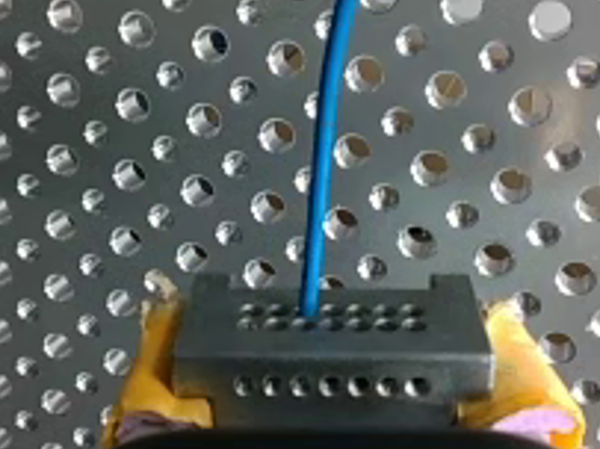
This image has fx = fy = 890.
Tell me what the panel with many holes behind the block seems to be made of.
It seems to be made of shiny metal.
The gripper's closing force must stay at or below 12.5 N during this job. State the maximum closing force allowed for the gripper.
12.5 N
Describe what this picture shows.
A grey connector block with rows of holes sits between two yellow-covered gripper fingers, with a blue wire running up from its top in front of a perforated metal panel.
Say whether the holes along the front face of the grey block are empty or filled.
They look empty.
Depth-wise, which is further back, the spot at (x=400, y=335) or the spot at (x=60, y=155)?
the spot at (x=60, y=155)
